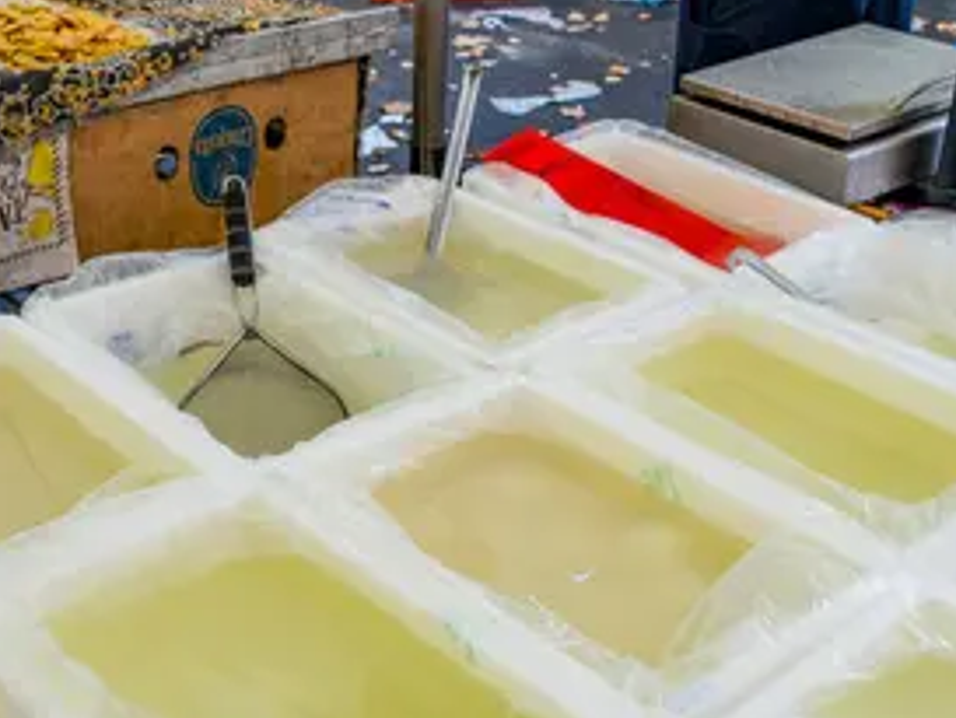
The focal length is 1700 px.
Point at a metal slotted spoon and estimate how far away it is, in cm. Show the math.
Pixel: (257, 362)
Edge pixels: (222, 180), (274, 453)
Size in pixels = sqrt((274 - 222)**2 + (453 - 180)**2) = 278 px
Actual size ~ 25.6 cm
Distance from the camera = focal length * actual size / size in pixels = 1700 * 25.6 / 278 = 156.5 cm
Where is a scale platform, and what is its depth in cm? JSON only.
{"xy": [835, 110], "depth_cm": 187.0}
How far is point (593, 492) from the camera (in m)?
1.355
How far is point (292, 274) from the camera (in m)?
1.605
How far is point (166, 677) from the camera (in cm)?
119.2
